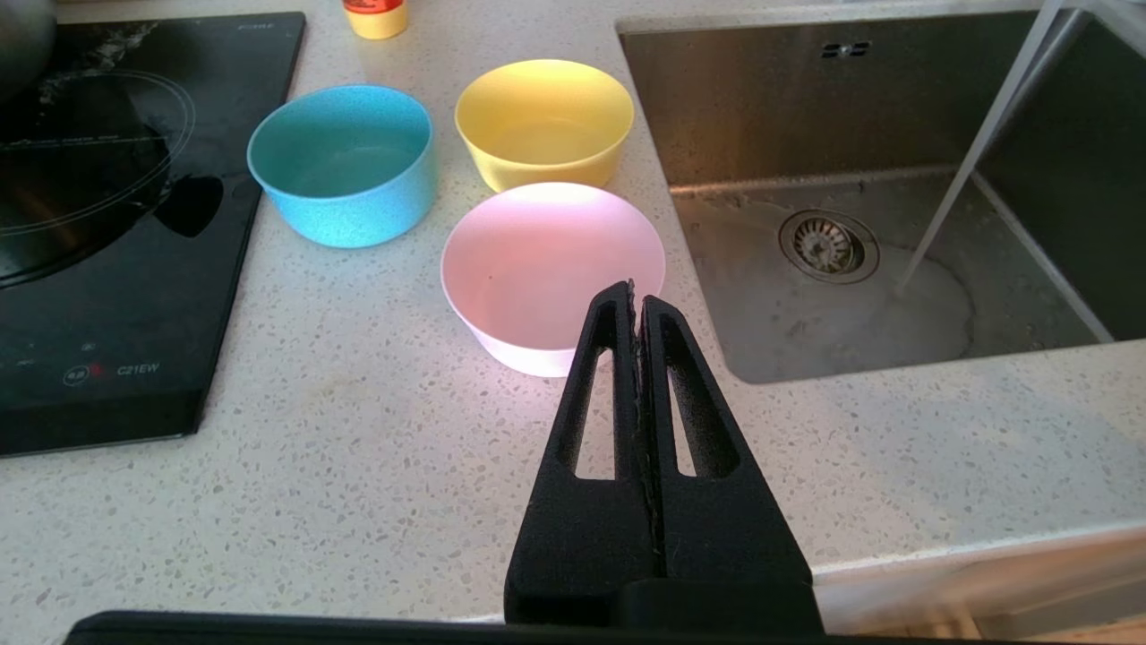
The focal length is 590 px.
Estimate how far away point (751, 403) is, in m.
0.320
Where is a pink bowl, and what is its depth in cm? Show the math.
Pixel: (538, 261)
Edges: (472, 333), (623, 199)
Size in the image = √((623 − 472)² + (333 − 199)²) = 202 px
Actual size ≈ 11.8 cm
Depth = focal length × actual size ÷ size in the image = 590 × 11.8 ÷ 202 = 34.5 cm
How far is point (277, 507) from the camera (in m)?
0.286
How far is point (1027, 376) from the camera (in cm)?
33.2
